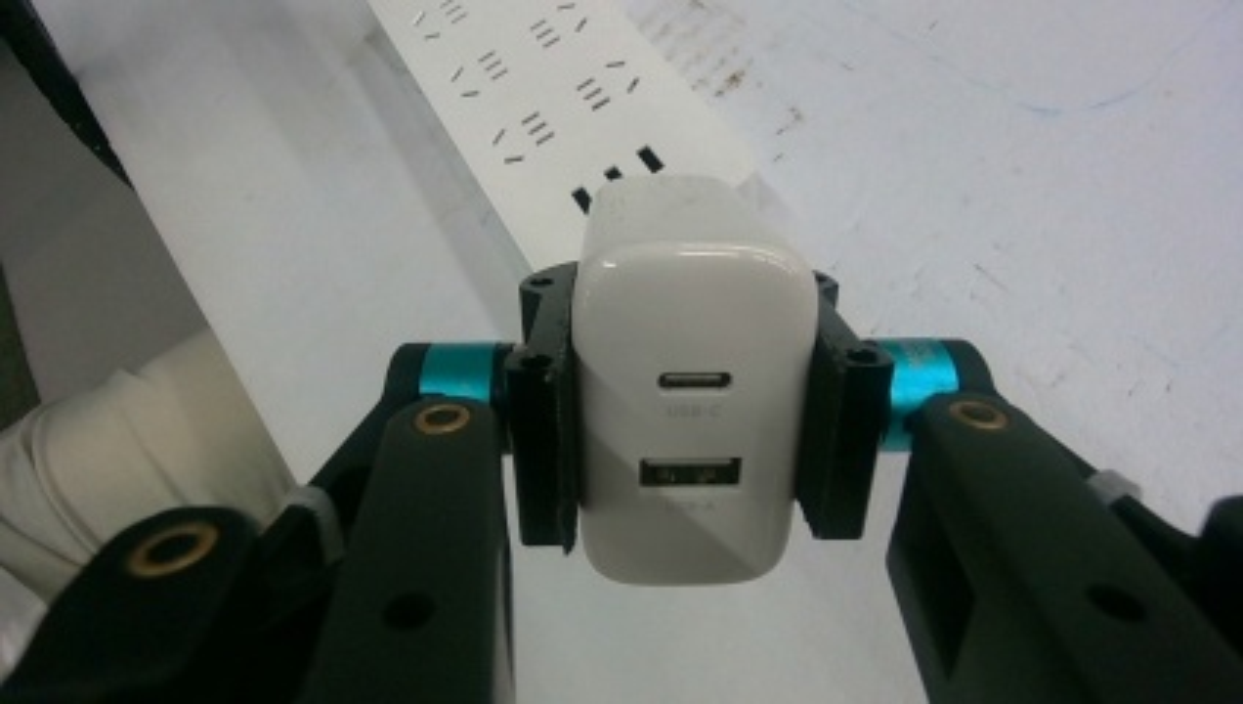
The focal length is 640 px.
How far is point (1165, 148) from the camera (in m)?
0.223
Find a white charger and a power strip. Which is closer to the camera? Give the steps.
White charger: at (693, 315), depth: about 8.2 cm
Power strip: at (573, 112), depth: about 24.4 cm
Comparison: 8.2 < 24.4
Closer: white charger
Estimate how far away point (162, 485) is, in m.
0.412
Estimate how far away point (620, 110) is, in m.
0.241
